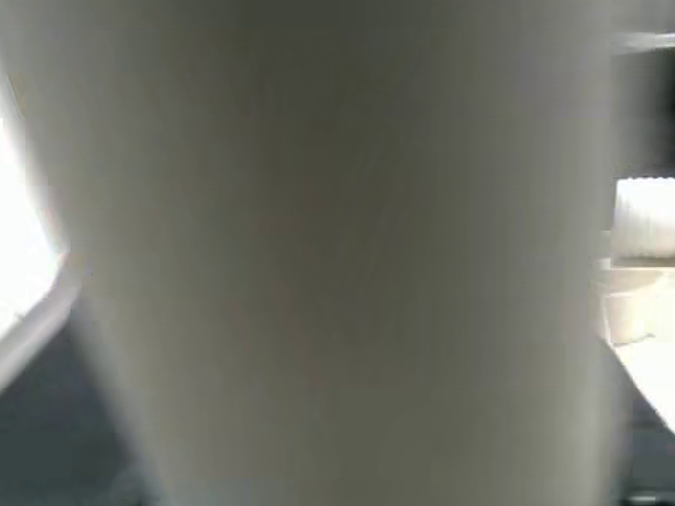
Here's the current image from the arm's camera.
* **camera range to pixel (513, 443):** 5.6 centimeters
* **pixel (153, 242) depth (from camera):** 5.2 centimeters
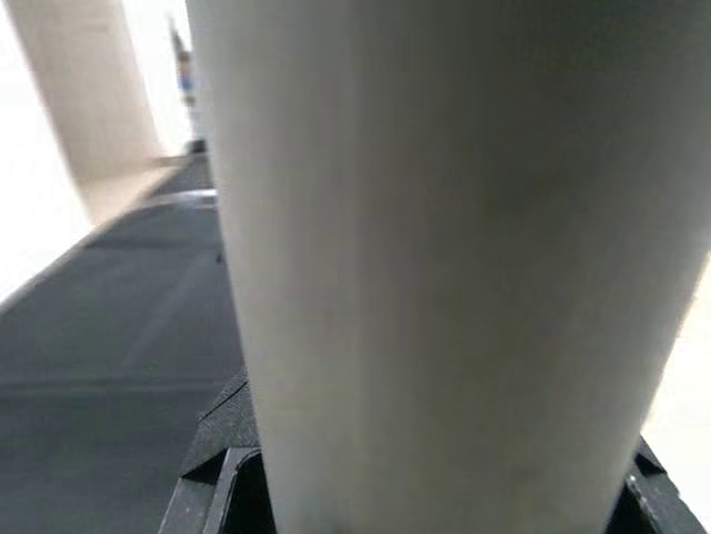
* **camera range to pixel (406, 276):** 4.5 centimeters
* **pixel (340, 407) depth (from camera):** 5.4 centimeters
